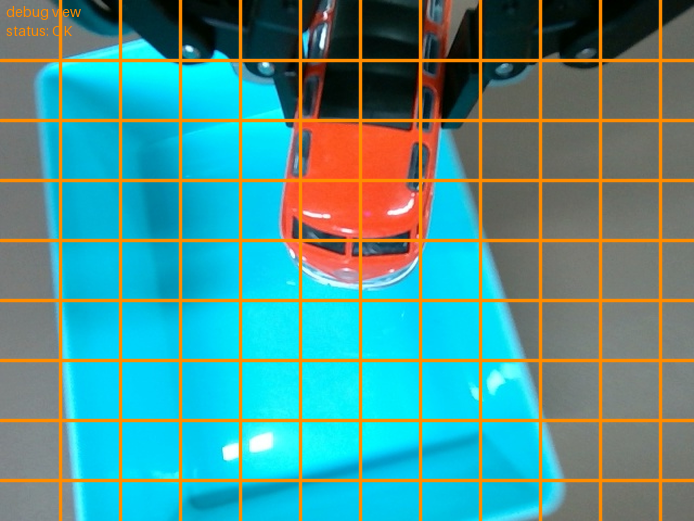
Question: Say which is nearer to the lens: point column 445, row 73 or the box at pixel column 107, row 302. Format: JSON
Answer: {"answer": "point column 445, row 73"}

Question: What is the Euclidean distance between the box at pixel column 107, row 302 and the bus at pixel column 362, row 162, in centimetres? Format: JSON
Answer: {"answer_cm": 23}

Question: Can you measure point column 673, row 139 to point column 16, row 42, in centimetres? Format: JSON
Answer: {"answer_cm": 59}

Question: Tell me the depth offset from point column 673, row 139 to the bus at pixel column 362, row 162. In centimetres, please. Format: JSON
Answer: {"answer_cm": -21}

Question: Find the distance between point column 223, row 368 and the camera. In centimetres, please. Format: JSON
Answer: {"answer_cm": 32}

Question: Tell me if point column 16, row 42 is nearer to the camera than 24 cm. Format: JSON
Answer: {"answer": false}

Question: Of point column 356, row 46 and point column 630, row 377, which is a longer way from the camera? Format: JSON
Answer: {"answer": "point column 630, row 377"}

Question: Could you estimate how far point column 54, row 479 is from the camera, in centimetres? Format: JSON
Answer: {"answer_cm": 32}

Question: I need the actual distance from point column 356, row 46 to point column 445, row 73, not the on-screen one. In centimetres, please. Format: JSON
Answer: {"answer_cm": 4}

